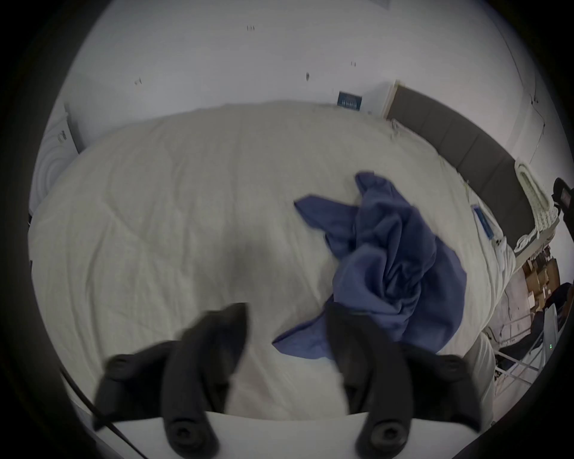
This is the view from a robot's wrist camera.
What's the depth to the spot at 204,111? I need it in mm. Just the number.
600
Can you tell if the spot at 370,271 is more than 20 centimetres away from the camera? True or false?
False
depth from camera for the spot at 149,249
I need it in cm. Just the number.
18.7
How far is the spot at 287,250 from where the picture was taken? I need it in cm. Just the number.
21.9
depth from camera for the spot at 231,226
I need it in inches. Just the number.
9.0
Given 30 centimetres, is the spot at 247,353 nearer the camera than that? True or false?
True
